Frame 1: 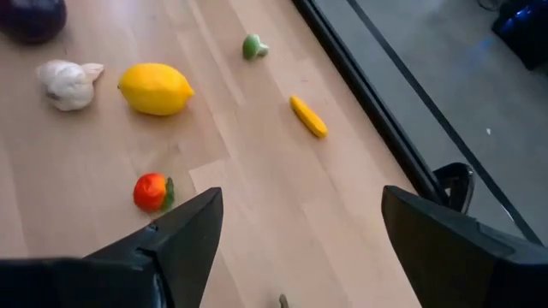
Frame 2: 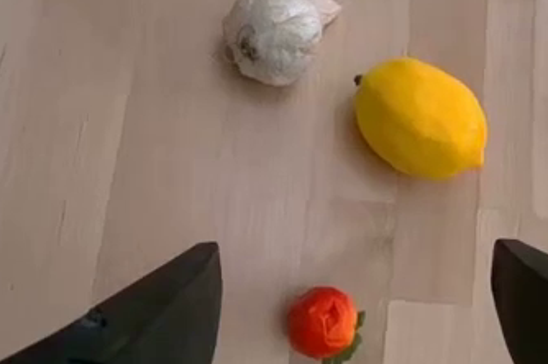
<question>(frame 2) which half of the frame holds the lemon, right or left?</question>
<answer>Right.</answer>
